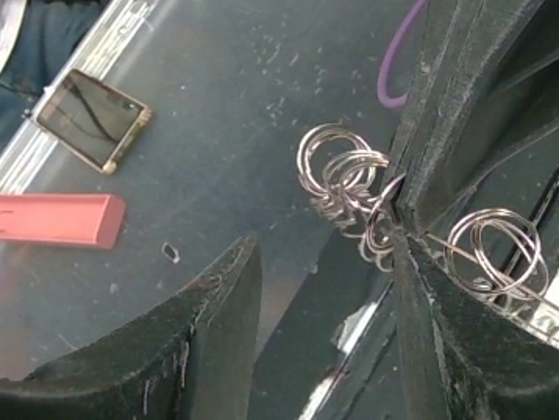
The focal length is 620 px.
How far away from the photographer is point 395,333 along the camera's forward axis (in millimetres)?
402

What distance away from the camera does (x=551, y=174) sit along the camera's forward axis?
38.0 centimetres

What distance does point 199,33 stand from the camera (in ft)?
2.098

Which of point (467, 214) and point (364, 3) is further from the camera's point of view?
point (364, 3)

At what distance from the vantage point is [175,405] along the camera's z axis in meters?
0.082

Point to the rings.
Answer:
[345,172]

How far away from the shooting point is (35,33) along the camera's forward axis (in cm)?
90.5

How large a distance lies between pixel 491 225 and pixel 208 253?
0.234 meters

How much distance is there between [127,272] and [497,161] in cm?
45.6

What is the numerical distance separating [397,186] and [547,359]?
74 mm

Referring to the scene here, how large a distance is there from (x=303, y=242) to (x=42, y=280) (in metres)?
0.293

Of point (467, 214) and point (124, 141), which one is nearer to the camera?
point (467, 214)

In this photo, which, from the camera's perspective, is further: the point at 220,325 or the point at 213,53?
the point at 213,53

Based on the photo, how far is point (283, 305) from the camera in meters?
0.456

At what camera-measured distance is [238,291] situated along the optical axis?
12.1 cm

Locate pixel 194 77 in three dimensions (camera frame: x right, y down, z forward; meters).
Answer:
(-0.084, -0.132, 0.615)

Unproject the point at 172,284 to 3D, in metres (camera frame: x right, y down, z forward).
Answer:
(-0.087, 0.061, 0.526)

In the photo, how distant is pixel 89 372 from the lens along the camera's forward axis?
0.255 feet
